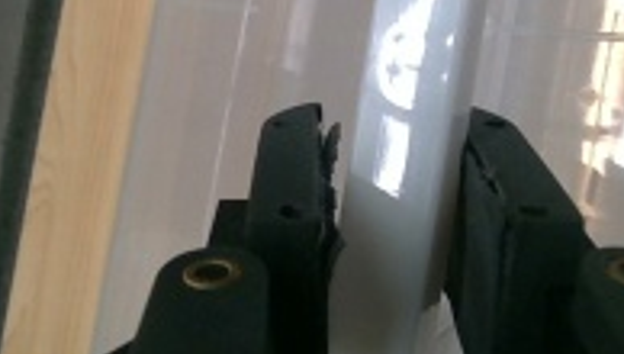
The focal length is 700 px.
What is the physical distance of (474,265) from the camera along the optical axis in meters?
0.088

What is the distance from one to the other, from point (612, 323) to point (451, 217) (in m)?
0.032

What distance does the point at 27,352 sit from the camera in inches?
18.10

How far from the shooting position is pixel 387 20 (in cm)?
9.4

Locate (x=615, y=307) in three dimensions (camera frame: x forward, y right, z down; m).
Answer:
(0.068, 0.029, 0.012)

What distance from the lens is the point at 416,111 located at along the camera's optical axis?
9.2cm

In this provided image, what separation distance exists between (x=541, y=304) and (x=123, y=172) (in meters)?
0.366

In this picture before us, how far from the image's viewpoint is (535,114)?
0.298 m

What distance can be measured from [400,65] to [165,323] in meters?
0.047

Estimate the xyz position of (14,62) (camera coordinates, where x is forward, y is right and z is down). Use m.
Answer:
(1.403, -0.606, -0.234)

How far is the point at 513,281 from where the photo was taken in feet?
0.259

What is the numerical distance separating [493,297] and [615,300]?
0.016 m

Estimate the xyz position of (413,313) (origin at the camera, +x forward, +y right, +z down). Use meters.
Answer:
(0.093, 0.013, 0.018)

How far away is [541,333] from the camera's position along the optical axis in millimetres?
81

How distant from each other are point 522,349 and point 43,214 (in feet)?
1.397

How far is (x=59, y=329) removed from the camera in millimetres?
445

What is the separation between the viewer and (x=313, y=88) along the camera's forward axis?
35.1cm

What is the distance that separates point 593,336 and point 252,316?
33 mm
